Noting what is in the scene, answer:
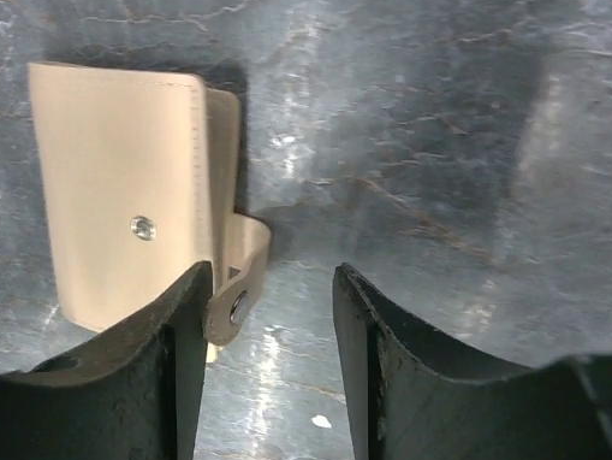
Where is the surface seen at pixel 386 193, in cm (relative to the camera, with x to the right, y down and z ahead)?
(2.4, -1.1, 14.5)

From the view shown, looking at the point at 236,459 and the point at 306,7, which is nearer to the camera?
the point at 306,7

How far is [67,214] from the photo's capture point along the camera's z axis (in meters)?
0.17

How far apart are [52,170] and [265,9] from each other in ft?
0.31

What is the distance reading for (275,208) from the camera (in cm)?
16.0

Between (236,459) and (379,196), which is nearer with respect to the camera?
(379,196)

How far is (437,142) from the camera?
0.14 metres

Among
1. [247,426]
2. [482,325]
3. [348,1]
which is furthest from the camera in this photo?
[247,426]

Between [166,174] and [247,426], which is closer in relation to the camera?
[166,174]

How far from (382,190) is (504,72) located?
0.05 m

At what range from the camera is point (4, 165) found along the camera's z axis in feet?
0.64

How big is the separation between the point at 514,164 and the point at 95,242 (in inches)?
5.45

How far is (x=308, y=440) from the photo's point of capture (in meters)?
0.20

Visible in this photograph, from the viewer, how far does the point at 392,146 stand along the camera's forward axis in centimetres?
13.9

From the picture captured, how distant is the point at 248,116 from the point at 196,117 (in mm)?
20

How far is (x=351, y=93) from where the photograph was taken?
0.449 ft

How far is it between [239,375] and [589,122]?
15.2 centimetres

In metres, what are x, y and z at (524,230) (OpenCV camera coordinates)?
(0.062, 0.000, 0.137)

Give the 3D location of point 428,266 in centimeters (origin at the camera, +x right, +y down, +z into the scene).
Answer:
(3.8, 1.1, 15.1)

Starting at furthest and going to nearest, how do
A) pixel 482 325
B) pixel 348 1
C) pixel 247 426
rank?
1. pixel 247 426
2. pixel 482 325
3. pixel 348 1

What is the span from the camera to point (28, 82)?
172 mm

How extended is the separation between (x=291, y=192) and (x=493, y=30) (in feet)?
0.24

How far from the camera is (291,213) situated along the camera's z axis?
0.521ft
